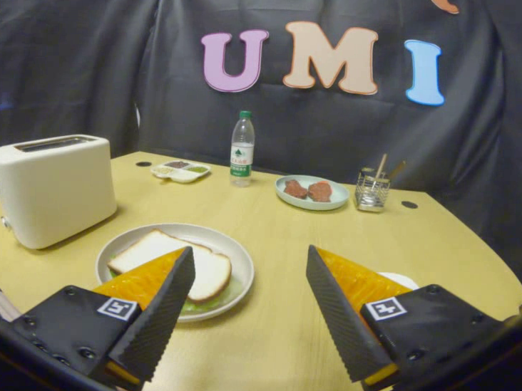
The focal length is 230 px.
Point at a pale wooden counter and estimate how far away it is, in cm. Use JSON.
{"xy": [282, 330], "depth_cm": 19.9}
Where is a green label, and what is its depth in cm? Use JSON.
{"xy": [242, 149], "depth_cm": 64.7}
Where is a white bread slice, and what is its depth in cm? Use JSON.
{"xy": [207, 266], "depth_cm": 25.1}
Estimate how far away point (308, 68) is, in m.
0.87
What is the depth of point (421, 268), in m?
0.31
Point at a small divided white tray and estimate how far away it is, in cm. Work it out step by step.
Pixel: (180, 171)
Endpoints: (150, 171), (210, 171)
Size in the image = 210 - 150 = 60 px
Real size: about 19.0 cm
Depth = focal length * real size / size in the image = 230 * 19.0 / 60 = 72.8 cm
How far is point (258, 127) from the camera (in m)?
0.98
